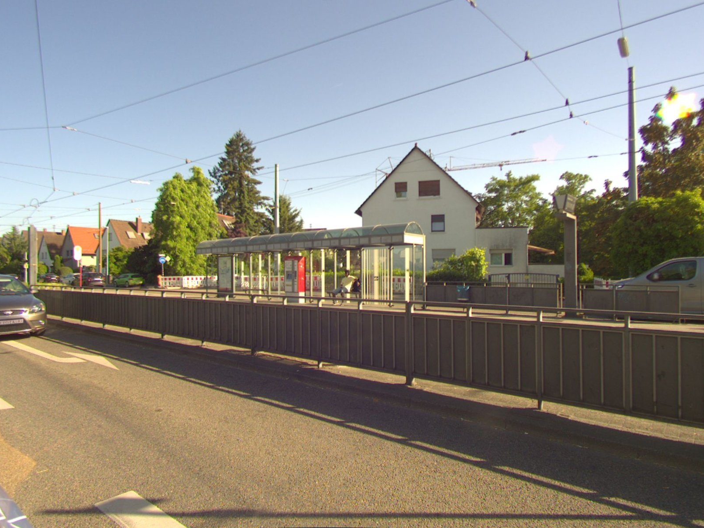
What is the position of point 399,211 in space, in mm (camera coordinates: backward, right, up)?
(-36812, 3940, 4268)

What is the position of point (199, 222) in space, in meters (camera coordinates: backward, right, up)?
(-46.51, -16.40, 4.31)

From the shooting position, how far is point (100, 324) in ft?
33.9

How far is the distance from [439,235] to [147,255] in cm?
3308

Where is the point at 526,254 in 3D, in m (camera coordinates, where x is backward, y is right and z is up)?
(-34.42, 13.35, 0.70)

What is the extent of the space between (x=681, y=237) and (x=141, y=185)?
118 feet

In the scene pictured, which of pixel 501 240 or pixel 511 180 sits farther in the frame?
pixel 511 180

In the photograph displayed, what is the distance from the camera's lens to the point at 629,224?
65.0 feet

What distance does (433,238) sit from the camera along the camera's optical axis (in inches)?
1424

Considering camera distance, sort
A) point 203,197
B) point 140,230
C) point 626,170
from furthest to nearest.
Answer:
1. point 140,230
2. point 203,197
3. point 626,170

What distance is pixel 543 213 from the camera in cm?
5278

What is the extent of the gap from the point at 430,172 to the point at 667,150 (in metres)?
16.1

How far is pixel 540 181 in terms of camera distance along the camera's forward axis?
53.6 m

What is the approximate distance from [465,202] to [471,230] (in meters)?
2.27

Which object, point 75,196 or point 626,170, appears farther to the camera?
point 626,170

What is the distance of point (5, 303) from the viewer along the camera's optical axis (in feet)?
31.2

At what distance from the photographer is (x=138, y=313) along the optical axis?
30.4 feet

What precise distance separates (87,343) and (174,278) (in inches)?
1515

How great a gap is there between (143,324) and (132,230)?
71.0 metres

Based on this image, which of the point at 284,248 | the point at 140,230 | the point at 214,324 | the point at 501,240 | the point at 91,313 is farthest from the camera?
the point at 140,230

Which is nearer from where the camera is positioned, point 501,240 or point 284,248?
point 284,248

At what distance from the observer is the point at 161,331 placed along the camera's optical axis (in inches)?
335

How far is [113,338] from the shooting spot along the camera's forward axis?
29.9 ft
